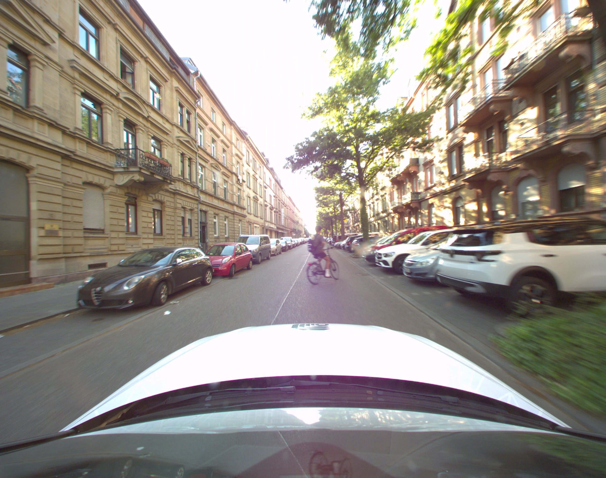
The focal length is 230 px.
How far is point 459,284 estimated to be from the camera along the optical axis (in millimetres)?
4466

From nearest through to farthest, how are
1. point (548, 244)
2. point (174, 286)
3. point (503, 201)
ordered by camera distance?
point (548, 244) → point (174, 286) → point (503, 201)

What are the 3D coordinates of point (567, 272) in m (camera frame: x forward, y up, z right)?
(3.88, -0.59, 4.46)

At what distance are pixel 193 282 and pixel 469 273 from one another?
789cm

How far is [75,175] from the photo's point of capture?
8.89 m

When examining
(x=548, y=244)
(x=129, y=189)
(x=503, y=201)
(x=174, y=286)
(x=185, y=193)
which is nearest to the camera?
(x=548, y=244)

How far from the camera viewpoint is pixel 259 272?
35.7 ft

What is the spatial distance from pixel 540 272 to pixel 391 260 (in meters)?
4.90

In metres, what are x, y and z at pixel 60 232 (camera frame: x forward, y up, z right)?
(8.16, 0.18, -8.88)

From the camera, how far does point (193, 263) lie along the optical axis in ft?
24.0

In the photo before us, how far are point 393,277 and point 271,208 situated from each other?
127ft

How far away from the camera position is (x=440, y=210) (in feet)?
63.0

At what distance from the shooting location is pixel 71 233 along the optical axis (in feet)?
28.4

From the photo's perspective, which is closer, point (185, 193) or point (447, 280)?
point (447, 280)

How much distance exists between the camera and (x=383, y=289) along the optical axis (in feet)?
21.5

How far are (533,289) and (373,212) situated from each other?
40336 mm

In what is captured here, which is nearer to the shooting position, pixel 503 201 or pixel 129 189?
pixel 129 189

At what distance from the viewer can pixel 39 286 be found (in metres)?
7.17

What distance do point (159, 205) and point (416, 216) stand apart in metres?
23.4

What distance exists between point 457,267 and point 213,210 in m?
19.9

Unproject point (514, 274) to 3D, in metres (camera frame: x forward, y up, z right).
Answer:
(3.88, -0.62, 3.54)

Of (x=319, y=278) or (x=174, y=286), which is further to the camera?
(x=319, y=278)

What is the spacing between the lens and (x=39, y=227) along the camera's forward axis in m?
7.57
